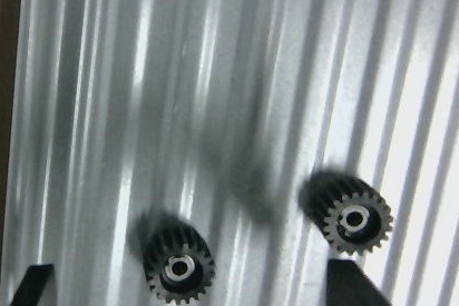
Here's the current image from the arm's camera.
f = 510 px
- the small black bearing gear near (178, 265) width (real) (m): 0.020
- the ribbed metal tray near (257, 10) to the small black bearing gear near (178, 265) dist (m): 0.083
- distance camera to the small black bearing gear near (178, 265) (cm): 16.2
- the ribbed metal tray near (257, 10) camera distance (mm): 155
